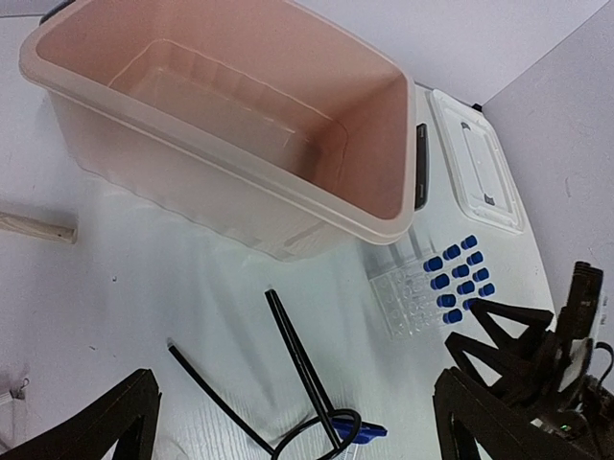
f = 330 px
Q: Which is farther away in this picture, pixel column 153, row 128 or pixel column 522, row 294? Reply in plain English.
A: Looks like pixel column 522, row 294.
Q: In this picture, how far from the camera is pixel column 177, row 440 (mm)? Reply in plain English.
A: It's about 213 mm away.
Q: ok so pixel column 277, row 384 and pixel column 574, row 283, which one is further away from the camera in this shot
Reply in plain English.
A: Pixel column 277, row 384 is the farther one.
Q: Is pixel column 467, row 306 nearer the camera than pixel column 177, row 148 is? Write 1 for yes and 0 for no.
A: 0
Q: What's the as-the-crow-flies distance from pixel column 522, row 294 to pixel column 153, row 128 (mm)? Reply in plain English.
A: The distance is about 615 mm.
